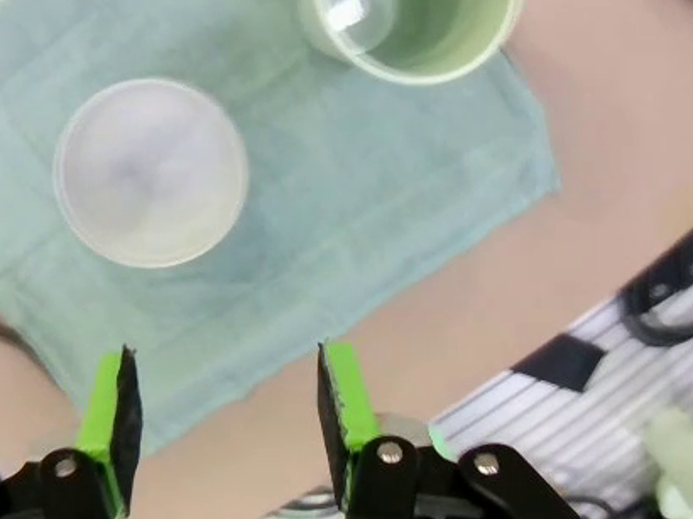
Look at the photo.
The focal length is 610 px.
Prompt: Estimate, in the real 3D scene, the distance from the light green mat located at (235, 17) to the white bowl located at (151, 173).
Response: It's about 11.7 centimetres.

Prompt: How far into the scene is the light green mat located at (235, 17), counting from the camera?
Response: Around 38.4 centimetres.

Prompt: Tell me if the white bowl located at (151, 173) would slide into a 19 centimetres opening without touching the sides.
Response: Yes.

